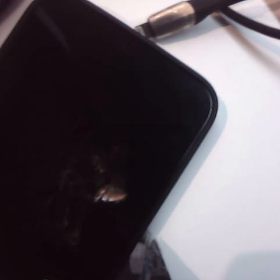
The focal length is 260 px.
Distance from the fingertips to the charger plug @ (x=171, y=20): 89 mm.
